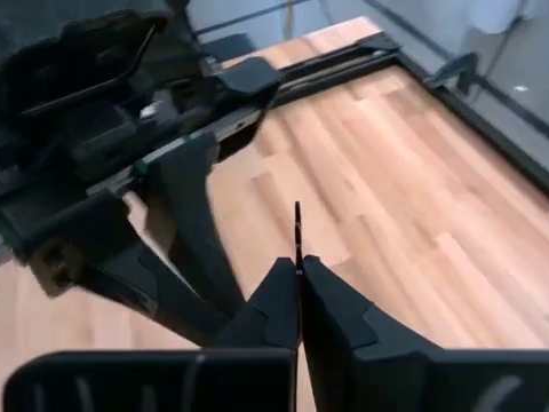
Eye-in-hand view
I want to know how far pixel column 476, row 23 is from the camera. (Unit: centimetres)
211.8 centimetres.
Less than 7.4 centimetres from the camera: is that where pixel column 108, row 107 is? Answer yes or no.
No.
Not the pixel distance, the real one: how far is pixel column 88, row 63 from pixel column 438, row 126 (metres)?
0.543 metres.
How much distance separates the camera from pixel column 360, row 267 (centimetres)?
43.8 centimetres.
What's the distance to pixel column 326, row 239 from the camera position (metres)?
0.466 metres.
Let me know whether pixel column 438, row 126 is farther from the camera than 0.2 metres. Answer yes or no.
Yes.
